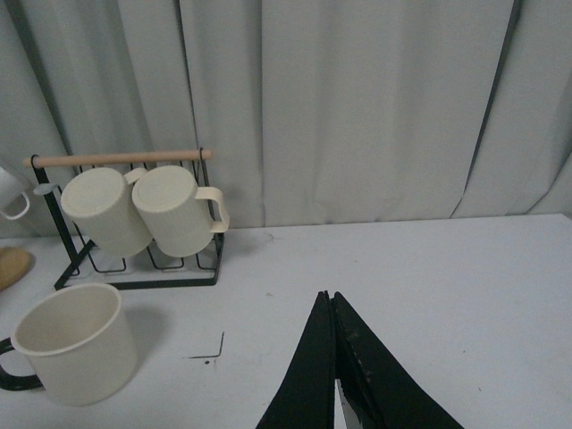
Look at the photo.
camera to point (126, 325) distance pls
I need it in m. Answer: 0.36
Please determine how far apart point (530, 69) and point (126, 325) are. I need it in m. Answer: 0.60
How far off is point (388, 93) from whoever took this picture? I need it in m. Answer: 0.50
